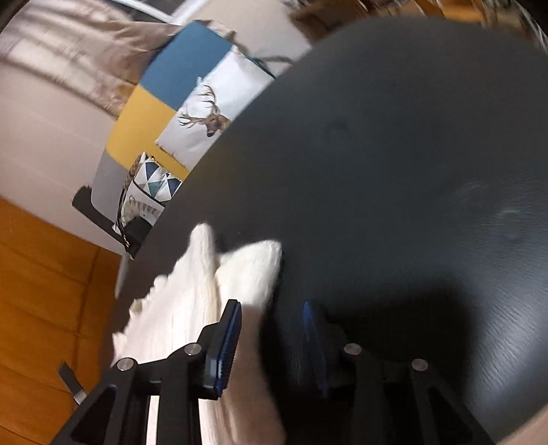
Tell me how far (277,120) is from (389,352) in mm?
271

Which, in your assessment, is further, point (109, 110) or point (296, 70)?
point (109, 110)

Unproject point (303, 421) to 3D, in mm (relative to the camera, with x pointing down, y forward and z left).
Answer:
(106, 86, -17)

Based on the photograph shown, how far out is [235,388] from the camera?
103 mm

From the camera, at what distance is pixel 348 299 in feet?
0.36

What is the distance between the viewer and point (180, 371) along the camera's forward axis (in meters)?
0.06

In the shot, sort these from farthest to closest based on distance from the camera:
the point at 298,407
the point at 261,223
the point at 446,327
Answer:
the point at 261,223, the point at 298,407, the point at 446,327

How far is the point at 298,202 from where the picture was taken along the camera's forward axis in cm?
17.1

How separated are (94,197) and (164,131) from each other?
2.205 ft

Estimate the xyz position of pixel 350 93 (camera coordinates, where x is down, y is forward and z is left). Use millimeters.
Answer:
(-127, 186, -73)

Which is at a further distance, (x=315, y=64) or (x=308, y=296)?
(x=315, y=64)

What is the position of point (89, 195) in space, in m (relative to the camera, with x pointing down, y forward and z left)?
(-0.205, 1.077, 1.156)

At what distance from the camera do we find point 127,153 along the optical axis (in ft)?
2.99

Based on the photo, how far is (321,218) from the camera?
0.483ft

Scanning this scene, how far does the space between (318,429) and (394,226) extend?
116 millimetres

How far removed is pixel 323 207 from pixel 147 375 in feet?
0.45

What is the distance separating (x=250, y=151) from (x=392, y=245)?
22.3 centimetres

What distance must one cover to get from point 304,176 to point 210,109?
73.8cm

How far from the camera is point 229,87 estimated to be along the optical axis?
0.72 metres

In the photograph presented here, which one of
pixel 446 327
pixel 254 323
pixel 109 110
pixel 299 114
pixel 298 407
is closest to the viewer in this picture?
pixel 446 327

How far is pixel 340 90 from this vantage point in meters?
0.20

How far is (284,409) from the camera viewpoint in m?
0.10

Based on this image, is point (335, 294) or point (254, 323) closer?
point (335, 294)
